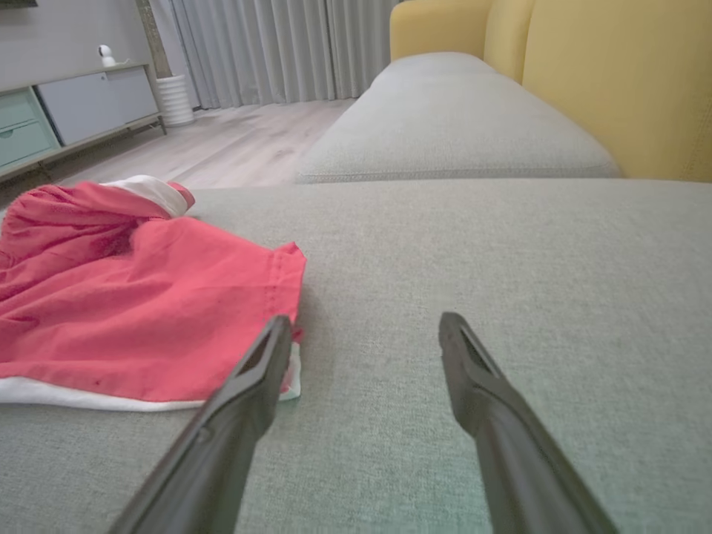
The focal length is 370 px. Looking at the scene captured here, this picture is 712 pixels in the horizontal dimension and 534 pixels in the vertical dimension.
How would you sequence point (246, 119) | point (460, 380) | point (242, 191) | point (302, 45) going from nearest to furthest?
point (460, 380)
point (242, 191)
point (246, 119)
point (302, 45)

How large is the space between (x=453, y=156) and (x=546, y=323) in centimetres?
44.9

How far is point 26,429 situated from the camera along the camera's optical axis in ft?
0.60

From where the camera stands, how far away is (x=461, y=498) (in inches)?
5.33

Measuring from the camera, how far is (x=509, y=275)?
0.786ft

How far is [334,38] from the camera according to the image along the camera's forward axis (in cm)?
342.9

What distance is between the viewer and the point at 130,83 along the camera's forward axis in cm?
256.5

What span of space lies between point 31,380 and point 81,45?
3322mm

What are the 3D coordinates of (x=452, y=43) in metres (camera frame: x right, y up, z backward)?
(0.628, 1.456, -2.467)

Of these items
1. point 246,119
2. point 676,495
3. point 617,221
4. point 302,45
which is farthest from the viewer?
point 302,45

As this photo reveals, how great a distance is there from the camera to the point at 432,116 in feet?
2.45

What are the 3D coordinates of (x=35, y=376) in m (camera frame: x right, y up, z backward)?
(-0.174, -0.059, -0.191)

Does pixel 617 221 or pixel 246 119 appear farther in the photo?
pixel 246 119

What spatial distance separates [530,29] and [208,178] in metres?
1.49

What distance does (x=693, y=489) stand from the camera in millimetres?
127

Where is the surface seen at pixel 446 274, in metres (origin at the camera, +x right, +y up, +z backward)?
(0.061, -0.005, -0.246)

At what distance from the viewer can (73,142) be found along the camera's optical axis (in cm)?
214.6

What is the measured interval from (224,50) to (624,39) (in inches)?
151.77

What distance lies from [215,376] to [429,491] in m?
0.11

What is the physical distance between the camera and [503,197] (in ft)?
1.17

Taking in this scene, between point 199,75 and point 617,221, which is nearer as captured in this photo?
point 617,221

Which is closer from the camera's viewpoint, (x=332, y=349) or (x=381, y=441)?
(x=381, y=441)

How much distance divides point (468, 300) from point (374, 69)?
3755mm
